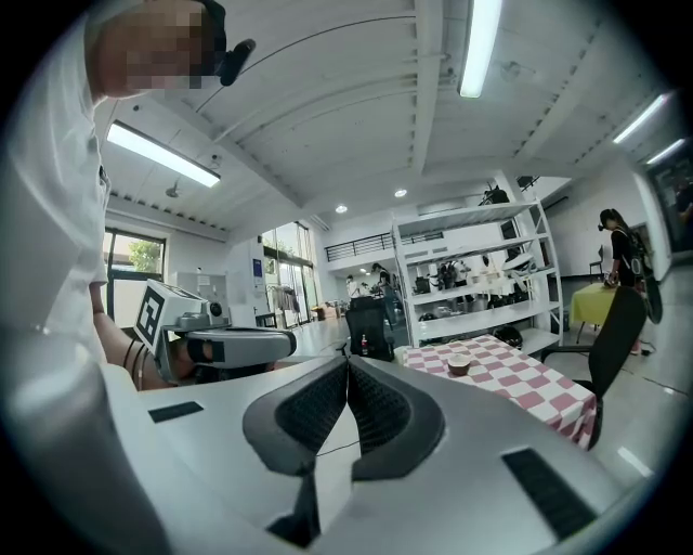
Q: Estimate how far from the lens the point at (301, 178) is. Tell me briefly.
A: The distance from the camera to the point at (301, 178) is 208 centimeters.
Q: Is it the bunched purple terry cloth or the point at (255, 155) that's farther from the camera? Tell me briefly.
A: No bunched purple terry cloth in view, so I can't say.
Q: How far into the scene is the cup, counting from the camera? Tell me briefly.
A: The cup has a depth from the camera of 57 centimeters.
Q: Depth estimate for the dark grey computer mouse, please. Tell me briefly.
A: I can't tell, because I don't see any dark grey computer mouse.
